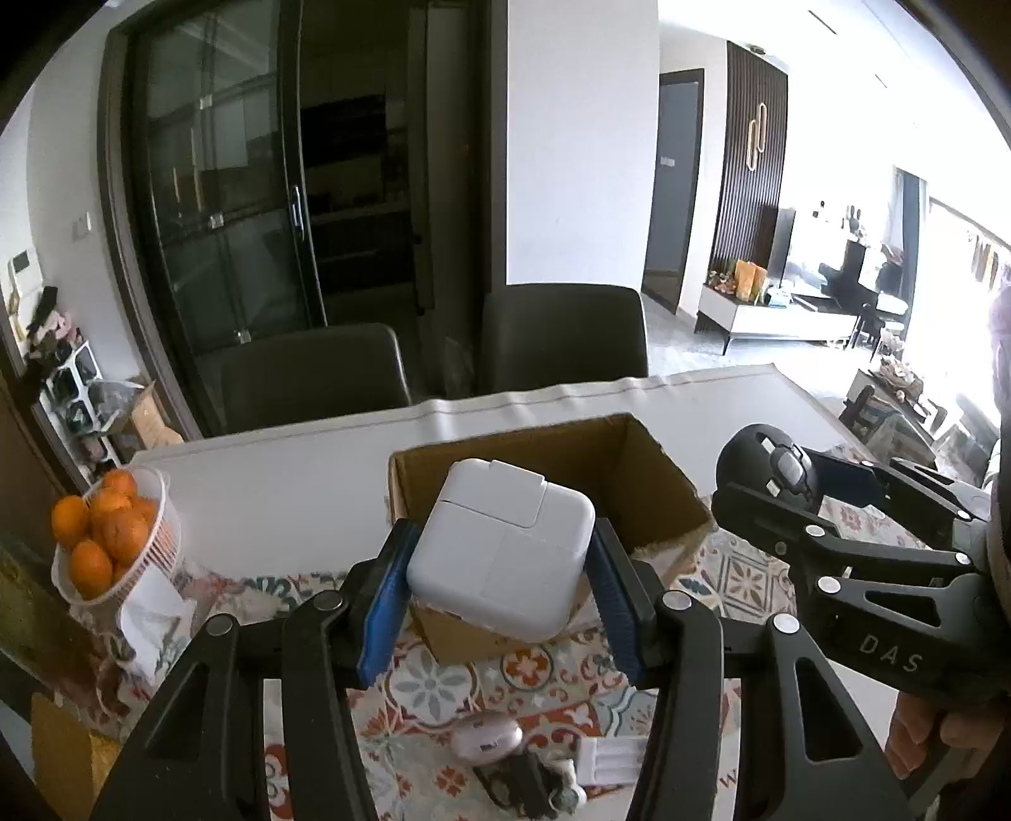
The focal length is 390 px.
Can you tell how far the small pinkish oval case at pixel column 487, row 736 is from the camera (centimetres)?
around 24.5 cm
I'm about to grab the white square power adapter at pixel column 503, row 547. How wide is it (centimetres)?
around 4.3 cm
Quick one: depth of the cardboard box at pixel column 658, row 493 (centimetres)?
around 34.0 cm
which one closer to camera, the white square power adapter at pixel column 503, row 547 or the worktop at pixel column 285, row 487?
the white square power adapter
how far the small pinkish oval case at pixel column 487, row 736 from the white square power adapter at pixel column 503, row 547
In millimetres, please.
around 267 mm
